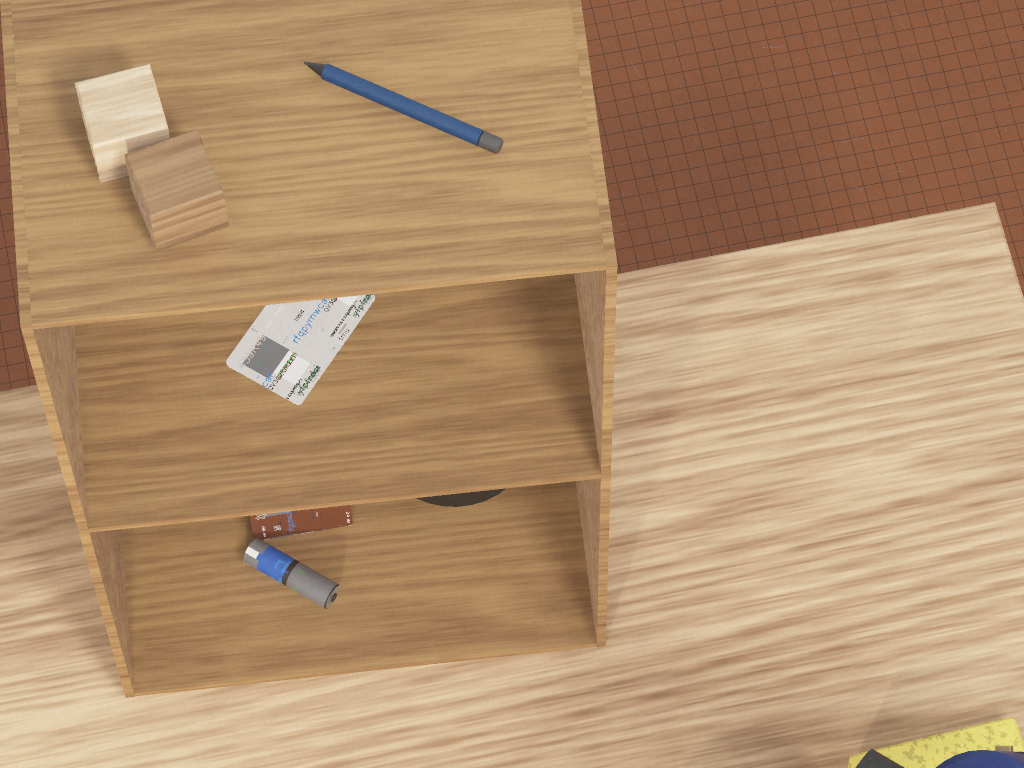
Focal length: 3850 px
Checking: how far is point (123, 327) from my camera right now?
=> Approx. 2.32 m
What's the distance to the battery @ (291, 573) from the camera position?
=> Approx. 2.52 m
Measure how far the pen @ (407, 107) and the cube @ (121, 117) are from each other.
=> Approx. 0.15 m
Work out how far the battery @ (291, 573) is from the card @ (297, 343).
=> Approx. 0.26 m
